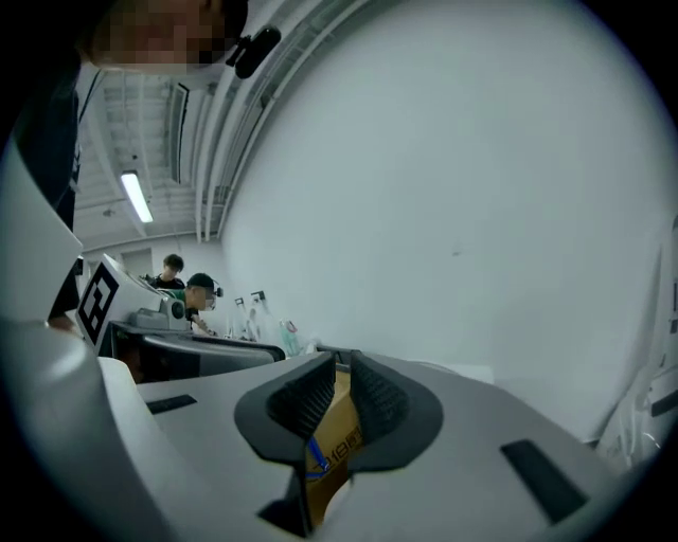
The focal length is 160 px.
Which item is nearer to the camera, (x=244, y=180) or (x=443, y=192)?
(x=443, y=192)

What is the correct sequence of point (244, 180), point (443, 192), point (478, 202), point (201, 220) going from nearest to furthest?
point (478, 202)
point (443, 192)
point (244, 180)
point (201, 220)

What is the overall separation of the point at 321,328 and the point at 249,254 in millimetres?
1360

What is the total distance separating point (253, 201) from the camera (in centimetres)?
149.5

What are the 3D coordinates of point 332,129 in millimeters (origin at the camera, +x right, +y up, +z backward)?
(-53, 765, -699)

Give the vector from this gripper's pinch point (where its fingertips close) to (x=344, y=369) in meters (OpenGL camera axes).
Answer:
(0.021, -0.420, -0.588)

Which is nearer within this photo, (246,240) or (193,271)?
(246,240)

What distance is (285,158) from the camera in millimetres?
1016

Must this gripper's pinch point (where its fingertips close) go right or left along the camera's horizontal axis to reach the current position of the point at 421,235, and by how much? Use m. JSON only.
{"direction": "right", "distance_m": 0.287}

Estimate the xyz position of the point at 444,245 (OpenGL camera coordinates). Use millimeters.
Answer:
(341, 87, -478)

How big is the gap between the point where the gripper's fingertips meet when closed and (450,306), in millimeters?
543

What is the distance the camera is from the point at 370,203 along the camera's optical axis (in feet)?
2.11

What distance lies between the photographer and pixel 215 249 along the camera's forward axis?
3056 millimetres

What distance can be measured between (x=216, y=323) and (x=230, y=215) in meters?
2.06

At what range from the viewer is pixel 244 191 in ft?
5.51

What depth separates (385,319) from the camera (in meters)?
0.68

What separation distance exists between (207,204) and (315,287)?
2.44m

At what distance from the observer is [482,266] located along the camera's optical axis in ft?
1.32

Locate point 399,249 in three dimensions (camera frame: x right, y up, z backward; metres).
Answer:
(0.221, 0.083, -0.589)

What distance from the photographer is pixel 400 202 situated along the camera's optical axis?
21.87 inches

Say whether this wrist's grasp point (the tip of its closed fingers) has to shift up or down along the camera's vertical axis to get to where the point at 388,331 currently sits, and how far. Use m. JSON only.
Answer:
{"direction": "down", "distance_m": 0.219}

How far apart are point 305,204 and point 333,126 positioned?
1.568 ft

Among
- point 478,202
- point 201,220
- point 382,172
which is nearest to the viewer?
point 478,202

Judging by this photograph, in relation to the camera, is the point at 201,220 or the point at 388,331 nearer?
the point at 388,331

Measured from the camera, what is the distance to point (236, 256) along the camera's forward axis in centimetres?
221.9

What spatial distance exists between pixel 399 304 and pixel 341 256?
0.36 metres

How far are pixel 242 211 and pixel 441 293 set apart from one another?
2.24m
